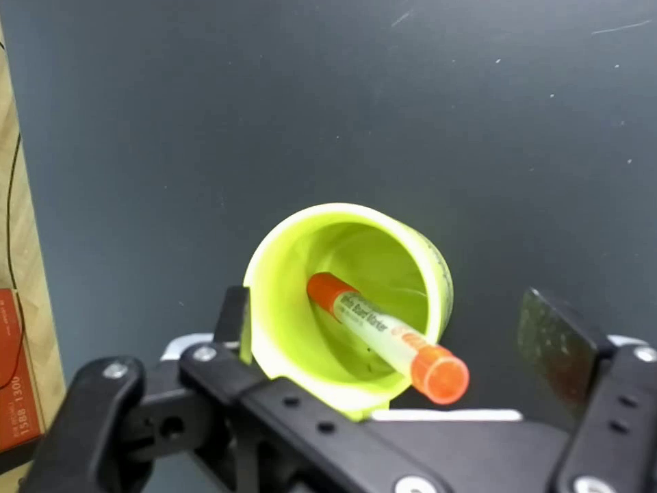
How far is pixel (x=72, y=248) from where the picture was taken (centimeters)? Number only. 37.6
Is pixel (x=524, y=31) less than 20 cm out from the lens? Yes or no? No
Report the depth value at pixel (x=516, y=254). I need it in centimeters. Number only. 28.1
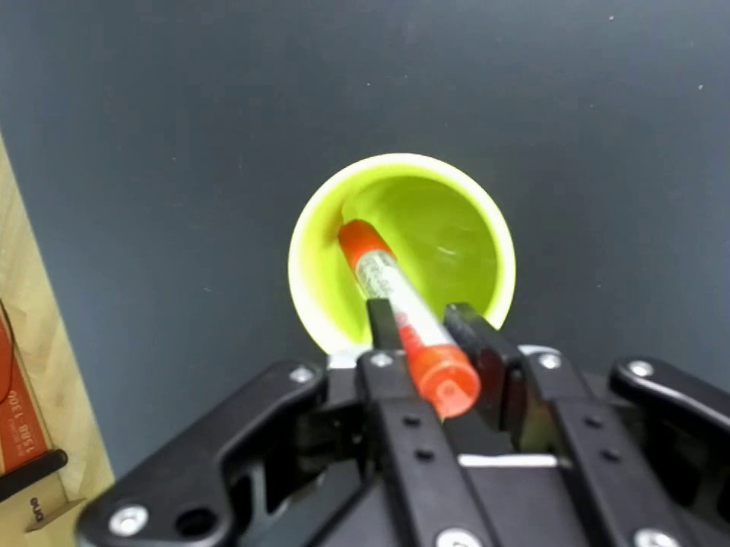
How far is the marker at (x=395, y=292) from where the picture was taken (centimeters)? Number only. 17.7
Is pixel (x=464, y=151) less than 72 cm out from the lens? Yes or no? Yes
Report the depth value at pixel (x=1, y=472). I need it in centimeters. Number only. 122.2
